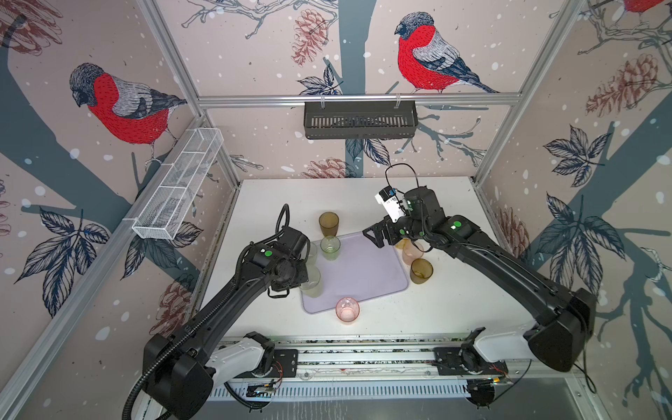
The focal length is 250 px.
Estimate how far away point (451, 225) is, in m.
0.544
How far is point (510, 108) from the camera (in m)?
0.979
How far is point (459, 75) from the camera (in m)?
0.906
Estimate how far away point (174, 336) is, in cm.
40.7
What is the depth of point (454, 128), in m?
1.069
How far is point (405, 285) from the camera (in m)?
0.894
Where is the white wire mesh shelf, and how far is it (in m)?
(162, 215), 0.715 m
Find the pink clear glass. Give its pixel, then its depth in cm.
(347, 310), 83.8 cm
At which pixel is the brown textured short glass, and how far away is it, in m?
(421, 270), 0.899 m
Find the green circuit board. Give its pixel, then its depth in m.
(269, 390), 0.706 m
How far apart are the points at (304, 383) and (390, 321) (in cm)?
31.2
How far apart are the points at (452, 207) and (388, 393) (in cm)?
75.6
